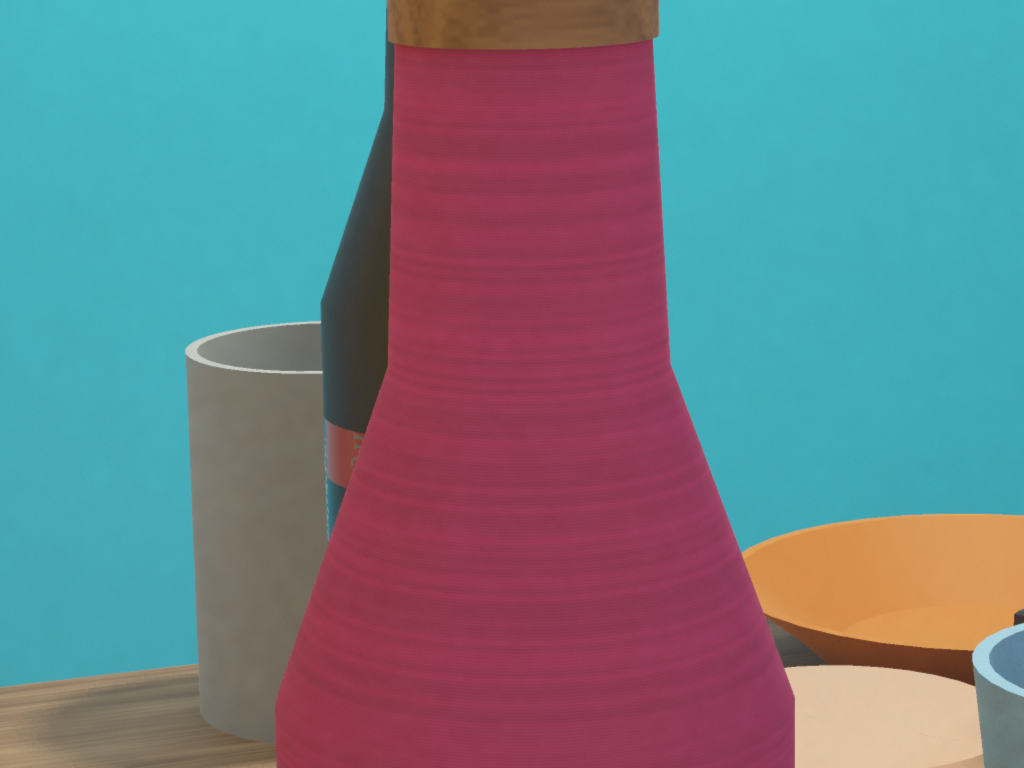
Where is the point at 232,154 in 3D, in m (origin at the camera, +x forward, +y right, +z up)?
(1.140, -0.108, 0.089)

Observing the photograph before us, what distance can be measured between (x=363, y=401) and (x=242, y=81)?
56.9 centimetres

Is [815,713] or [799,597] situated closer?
[815,713]

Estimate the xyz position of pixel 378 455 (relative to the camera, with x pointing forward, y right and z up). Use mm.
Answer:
(328, -15, -8)

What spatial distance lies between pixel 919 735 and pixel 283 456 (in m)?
0.18

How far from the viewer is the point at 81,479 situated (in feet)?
3.75

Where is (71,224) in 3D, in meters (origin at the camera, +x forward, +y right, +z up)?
(1.124, -0.167, 0.061)

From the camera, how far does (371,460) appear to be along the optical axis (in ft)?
1.08

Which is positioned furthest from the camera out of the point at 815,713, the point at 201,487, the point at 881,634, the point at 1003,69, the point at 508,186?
the point at 1003,69

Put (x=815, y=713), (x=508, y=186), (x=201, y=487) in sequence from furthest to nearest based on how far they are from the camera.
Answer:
(x=201, y=487), (x=815, y=713), (x=508, y=186)

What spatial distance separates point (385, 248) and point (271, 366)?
0.742ft

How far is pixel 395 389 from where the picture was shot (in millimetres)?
328

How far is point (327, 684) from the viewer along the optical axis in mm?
326

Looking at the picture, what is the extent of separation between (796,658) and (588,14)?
0.53 metres

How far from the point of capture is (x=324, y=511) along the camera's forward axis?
2.439ft

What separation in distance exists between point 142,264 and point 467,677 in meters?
0.84

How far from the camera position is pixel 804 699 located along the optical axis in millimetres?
673

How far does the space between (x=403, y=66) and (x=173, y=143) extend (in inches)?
32.30

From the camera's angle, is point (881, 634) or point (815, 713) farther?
point (881, 634)

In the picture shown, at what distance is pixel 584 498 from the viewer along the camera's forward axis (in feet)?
1.04

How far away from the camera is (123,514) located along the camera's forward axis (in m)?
1.15

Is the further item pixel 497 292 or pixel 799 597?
pixel 799 597

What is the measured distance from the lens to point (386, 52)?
0.59 meters
